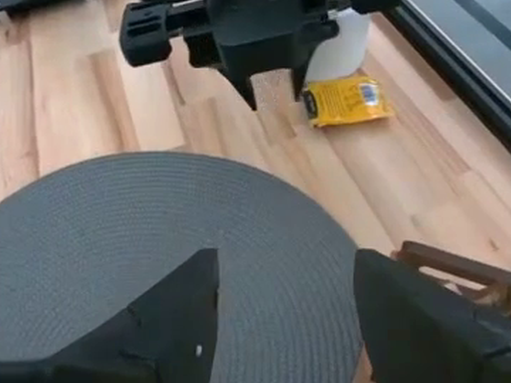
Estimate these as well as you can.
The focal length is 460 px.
How far should the end effector advance along its axis to be level with the yellow packet near (344, 101)? -> approx. 32.7 centimeters
Which way should the end effector shift to line up with the yellow packet near (344, 101), left or right? -> right
